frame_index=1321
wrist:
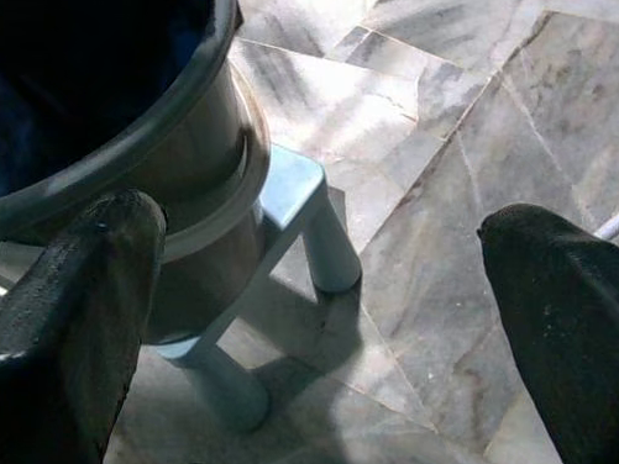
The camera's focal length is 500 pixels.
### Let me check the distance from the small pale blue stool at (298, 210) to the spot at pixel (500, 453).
428 mm

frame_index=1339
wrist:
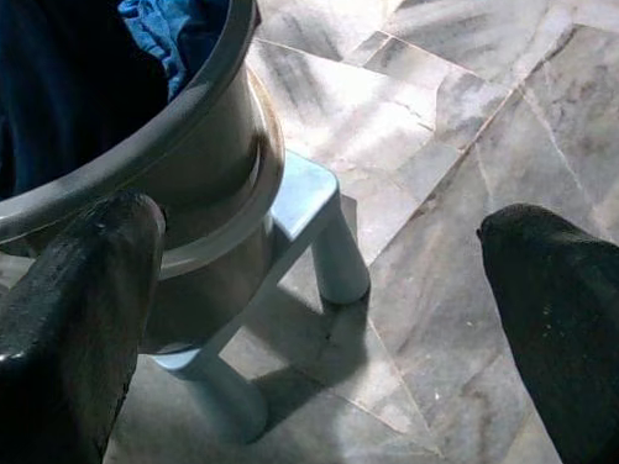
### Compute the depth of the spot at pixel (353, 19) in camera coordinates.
1150 mm

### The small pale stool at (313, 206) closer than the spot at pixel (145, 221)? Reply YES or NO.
NO

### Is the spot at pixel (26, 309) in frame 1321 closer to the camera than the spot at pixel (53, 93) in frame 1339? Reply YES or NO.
YES

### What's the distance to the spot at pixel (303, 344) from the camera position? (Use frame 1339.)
786 mm

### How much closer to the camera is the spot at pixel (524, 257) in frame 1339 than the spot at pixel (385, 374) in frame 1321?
669 mm

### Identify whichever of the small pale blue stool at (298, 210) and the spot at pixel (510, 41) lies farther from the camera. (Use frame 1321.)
the spot at pixel (510, 41)

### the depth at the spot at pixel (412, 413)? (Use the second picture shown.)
722 mm

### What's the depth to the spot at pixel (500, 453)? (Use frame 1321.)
690 mm

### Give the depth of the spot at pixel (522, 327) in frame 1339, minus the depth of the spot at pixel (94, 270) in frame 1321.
21 mm

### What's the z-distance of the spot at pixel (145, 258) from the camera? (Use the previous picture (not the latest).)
89 mm

